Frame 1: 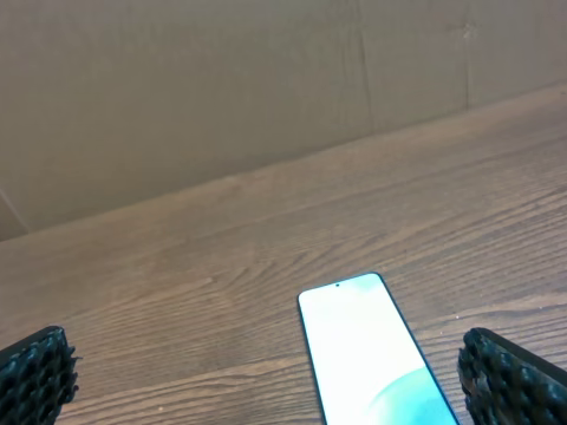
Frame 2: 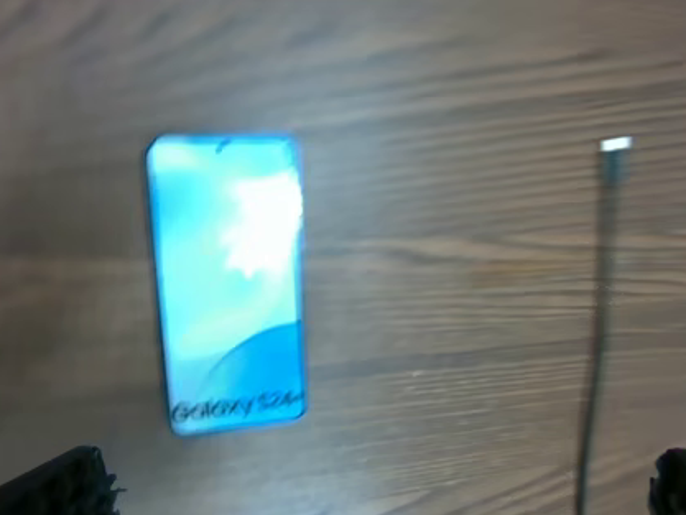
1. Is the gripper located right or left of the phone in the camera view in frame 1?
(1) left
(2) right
1
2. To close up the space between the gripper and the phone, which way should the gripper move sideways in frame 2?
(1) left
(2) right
1
